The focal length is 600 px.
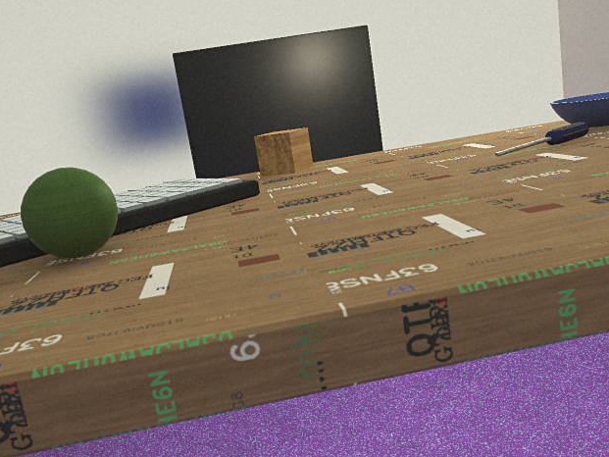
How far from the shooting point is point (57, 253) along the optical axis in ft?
1.176

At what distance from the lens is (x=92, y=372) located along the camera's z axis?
0.203m

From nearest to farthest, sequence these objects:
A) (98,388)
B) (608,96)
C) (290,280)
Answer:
1. (98,388)
2. (290,280)
3. (608,96)

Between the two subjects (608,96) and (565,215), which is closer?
(565,215)

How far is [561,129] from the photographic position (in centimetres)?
53.9

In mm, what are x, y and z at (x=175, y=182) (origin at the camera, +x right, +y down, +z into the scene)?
(-122, -43, 562)

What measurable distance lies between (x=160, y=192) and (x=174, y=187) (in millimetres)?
20

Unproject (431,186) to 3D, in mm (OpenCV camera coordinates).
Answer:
(92, -30, 429)

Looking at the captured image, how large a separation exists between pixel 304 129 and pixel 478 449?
3.932 feet

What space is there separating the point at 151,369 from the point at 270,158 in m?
0.455

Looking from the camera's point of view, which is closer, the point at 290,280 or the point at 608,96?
the point at 290,280

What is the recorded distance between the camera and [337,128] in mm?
2479

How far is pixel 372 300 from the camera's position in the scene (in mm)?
218

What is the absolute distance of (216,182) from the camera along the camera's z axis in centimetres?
51.0

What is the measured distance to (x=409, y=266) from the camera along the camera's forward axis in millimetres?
252

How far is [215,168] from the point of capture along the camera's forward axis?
2.438 m

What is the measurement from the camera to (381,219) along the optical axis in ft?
1.148

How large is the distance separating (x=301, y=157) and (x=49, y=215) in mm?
343

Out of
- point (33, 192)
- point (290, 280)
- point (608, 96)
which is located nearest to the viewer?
point (290, 280)

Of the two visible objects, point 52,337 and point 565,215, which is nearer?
point 52,337

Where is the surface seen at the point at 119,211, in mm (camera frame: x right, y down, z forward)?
(-138, -13, 442)

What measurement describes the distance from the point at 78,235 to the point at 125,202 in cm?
12.6

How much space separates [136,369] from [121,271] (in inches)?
5.00
